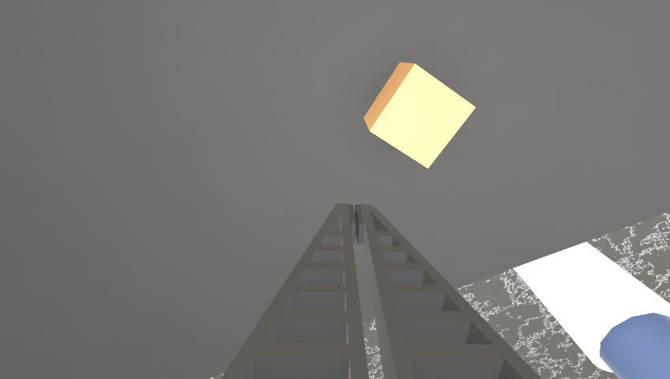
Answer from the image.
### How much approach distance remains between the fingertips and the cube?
Looks like 8.5 cm.

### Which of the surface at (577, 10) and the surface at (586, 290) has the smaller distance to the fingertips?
The surface at (577, 10), it's closer.

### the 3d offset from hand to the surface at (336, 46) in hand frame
Shift 0.5 cm left, 6.4 cm up and 13.3 cm forward.

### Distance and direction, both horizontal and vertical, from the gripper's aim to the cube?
4.4 cm right and 2.5 cm up, roughly.

